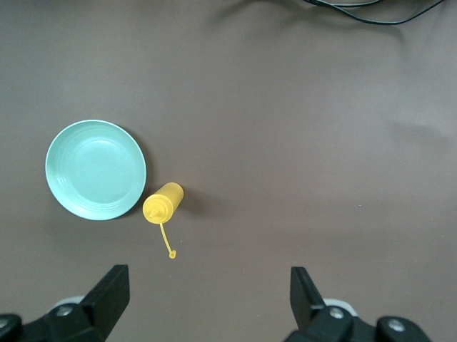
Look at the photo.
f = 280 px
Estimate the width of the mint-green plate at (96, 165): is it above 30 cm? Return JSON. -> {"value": false}
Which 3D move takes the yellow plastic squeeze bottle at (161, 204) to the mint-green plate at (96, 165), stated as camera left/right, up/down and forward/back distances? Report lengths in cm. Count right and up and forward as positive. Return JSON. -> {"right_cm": -16.8, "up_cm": 6.4, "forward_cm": 13.7}
